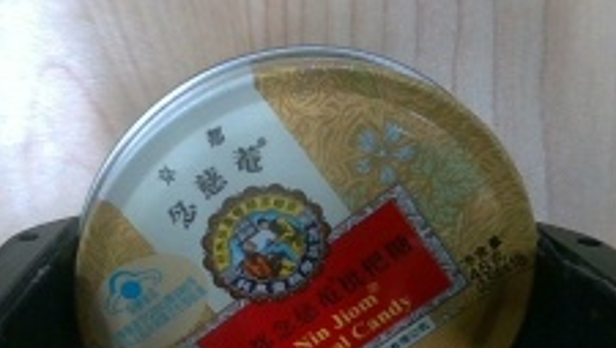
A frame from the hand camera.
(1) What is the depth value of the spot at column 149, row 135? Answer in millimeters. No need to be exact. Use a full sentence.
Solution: The distance from the camera to the spot at column 149, row 135 is 78 millimetres.
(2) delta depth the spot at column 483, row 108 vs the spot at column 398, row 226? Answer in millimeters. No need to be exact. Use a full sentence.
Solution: Behind the spot at column 398, row 226, at a greater camera distance, sits the spot at column 483, row 108, by 67 millimetres.
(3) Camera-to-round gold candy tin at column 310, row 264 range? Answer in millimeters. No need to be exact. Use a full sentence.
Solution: The round gold candy tin at column 310, row 264 sits 84 millimetres from the camera.
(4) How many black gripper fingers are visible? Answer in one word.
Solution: Two
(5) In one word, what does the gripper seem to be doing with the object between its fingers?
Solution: Grasping
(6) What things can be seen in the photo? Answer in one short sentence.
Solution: A round tin with printed labels, two black gripper fingers and a light wooden surface.
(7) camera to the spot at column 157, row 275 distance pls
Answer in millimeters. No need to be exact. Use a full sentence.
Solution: The picture puts the spot at column 157, row 275 at a depth of 82 millimetres.
